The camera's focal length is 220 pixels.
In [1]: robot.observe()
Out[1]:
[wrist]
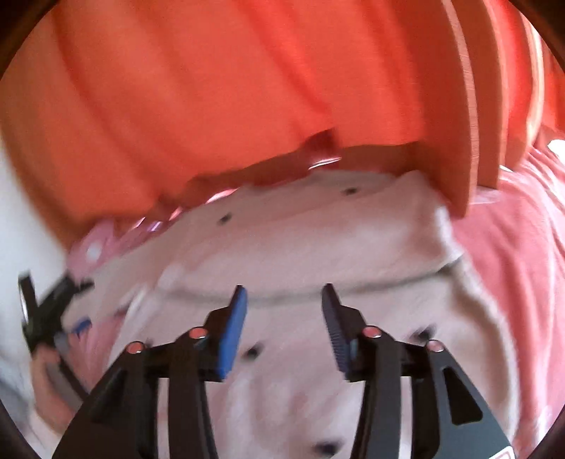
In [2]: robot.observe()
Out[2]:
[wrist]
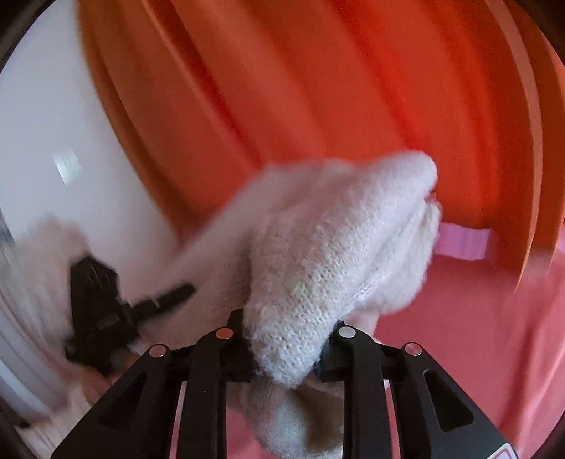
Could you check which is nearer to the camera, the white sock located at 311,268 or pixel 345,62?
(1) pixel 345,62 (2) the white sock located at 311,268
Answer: 2
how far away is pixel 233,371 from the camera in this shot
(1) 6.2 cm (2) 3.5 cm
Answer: 1
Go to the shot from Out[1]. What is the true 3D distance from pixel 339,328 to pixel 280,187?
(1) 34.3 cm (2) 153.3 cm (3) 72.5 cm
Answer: 1
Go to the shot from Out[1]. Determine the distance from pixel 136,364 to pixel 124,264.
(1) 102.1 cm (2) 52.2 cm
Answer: 2
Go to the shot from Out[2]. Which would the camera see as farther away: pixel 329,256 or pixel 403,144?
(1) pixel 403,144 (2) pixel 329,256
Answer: 1
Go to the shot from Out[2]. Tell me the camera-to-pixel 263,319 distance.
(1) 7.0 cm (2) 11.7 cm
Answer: 1
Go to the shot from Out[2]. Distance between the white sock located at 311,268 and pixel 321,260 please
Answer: 0.4 cm.
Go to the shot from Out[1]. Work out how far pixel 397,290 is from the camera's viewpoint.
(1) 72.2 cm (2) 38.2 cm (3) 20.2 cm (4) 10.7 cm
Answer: 3
